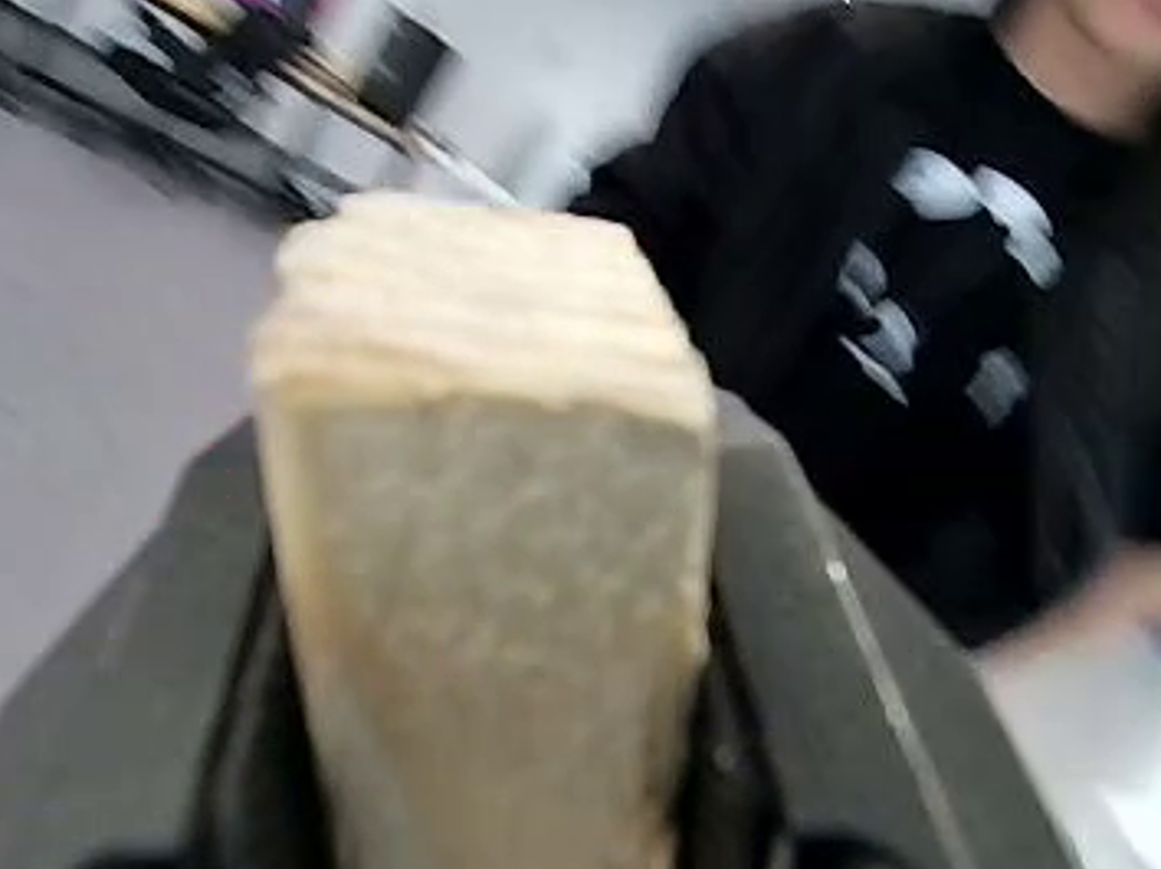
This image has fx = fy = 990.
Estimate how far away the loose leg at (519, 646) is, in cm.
6.0
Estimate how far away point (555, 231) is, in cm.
7.6
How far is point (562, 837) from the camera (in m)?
0.06
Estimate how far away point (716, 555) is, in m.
0.06
